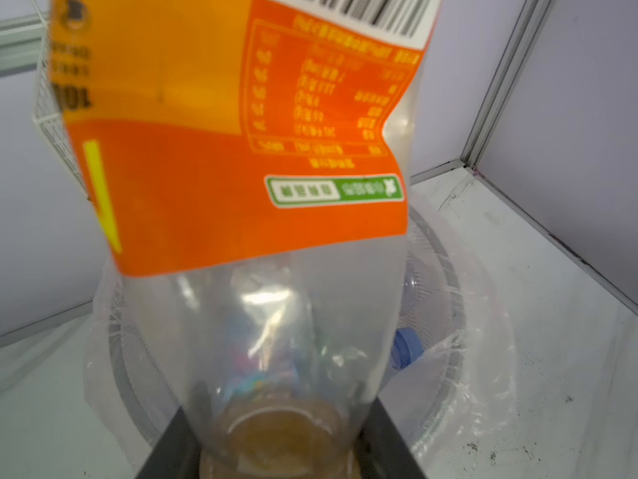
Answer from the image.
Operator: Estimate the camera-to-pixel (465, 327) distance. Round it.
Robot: 9 inches
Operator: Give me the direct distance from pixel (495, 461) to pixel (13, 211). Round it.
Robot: 27 inches
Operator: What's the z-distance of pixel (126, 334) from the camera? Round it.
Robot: 9 inches
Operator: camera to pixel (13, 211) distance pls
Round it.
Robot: 15 inches
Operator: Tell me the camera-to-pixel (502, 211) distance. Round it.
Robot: 27 inches
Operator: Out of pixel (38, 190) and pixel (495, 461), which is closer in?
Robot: pixel (38, 190)
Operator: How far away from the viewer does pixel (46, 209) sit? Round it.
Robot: 16 inches
